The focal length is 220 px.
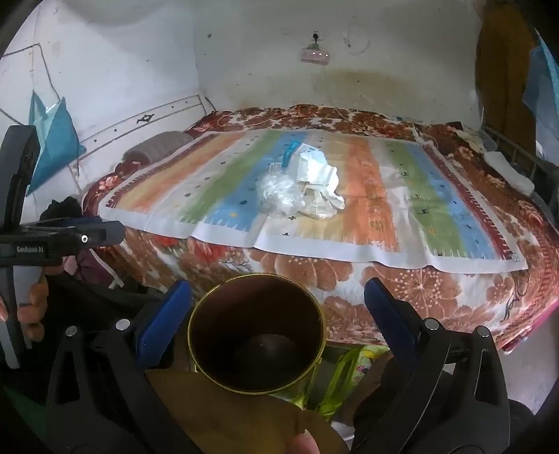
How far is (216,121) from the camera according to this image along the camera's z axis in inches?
54.02

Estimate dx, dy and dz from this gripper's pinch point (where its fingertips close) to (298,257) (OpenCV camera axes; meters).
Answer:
(0.039, 0.033, 0.268)

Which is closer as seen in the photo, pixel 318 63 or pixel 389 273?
pixel 389 273

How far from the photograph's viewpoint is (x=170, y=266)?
22.24 inches

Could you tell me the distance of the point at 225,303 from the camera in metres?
0.431

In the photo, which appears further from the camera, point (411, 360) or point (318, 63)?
point (318, 63)

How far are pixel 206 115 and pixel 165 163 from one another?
88.0 cm

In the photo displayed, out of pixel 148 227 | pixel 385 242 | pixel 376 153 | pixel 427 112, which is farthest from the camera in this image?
pixel 427 112

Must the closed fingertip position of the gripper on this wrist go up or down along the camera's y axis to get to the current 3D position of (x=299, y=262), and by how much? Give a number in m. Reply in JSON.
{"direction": "down", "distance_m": 0.042}

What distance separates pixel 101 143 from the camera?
0.821 meters

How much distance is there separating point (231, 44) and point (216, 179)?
1.287m

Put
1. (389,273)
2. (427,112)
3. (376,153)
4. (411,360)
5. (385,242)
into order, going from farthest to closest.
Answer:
(427,112) > (376,153) > (385,242) > (389,273) > (411,360)

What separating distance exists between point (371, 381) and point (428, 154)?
96.5cm

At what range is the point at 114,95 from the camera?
2.711 feet

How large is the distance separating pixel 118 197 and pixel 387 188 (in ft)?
2.964

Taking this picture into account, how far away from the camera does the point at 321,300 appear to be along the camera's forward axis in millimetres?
406

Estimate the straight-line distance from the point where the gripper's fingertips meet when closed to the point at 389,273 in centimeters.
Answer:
30.4

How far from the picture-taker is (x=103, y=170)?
0.859 meters

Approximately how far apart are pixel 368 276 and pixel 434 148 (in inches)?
38.13

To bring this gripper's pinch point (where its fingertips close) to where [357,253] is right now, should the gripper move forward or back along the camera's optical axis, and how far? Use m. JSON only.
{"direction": "forward", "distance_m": 0.249}

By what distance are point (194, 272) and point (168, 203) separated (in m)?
0.219

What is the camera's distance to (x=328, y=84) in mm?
1175

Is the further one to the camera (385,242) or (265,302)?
(265,302)

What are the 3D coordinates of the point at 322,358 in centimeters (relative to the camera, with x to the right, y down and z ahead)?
(16.9, 51.2, 67.1)

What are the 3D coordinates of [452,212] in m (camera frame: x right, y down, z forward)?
(0.483, -0.024, 0.445)

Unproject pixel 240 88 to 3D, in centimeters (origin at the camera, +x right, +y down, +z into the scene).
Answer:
(-27.5, -100.1, 138.2)

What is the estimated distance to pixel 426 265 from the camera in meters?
0.331
